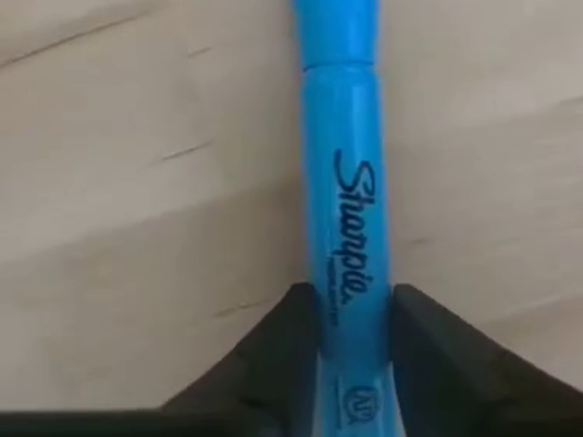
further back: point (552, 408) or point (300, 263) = point (300, 263)
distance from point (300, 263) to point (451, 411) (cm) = 5.1
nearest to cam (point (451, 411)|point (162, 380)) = point (451, 411)
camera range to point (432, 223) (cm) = 11.4
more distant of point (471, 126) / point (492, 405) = point (471, 126)
